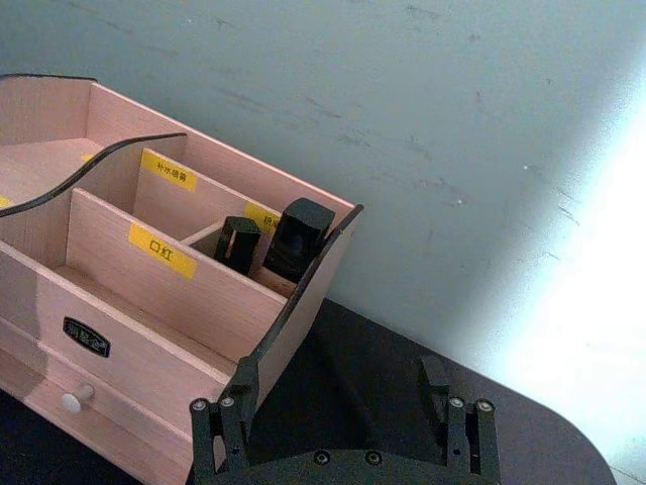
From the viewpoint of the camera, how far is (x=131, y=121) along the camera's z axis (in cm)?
35.4

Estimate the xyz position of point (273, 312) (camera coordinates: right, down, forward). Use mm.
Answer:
(-27, 41, 231)

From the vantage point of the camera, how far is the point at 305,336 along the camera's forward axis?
1.199 feet

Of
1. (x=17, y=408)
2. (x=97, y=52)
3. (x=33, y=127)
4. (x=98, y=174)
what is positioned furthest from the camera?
(x=97, y=52)

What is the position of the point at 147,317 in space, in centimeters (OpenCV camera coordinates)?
(-11.4, 5.0, 26.3)

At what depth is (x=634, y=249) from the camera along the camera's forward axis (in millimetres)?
353

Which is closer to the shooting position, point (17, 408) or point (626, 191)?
point (17, 408)

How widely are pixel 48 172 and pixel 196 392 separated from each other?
22.3 cm

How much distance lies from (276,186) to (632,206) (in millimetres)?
307

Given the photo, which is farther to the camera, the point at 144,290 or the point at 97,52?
the point at 97,52

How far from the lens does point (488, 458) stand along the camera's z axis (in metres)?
0.118

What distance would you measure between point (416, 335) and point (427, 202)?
0.509 feet

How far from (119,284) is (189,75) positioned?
250 millimetres

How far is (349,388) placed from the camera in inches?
12.95

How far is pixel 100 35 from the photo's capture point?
42.3 cm

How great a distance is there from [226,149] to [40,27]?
304 millimetres

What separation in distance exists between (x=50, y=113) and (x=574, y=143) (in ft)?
1.467

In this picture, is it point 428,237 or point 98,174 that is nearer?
point 98,174

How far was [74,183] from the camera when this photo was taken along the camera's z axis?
0.826 ft

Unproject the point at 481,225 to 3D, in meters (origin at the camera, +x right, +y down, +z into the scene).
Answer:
(0.156, -0.016, 0.383)

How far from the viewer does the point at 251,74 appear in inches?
15.46

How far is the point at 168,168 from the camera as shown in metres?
0.294

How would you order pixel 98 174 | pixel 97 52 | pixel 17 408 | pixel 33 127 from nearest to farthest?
pixel 17 408 → pixel 98 174 → pixel 33 127 → pixel 97 52
